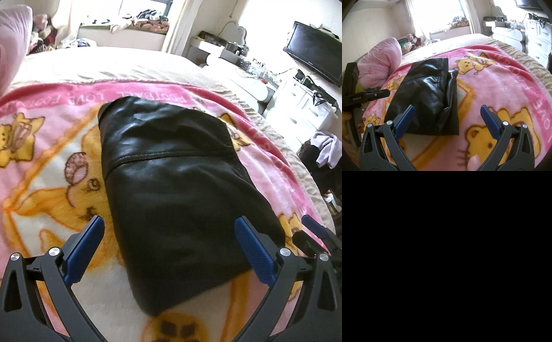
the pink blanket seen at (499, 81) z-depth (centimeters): 24.0
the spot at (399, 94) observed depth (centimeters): 21.4
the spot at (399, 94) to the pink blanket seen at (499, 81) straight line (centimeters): 33.0
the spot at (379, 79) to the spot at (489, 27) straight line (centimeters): 283.3
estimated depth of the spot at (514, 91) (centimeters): 18.7
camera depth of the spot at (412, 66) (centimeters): 34.0
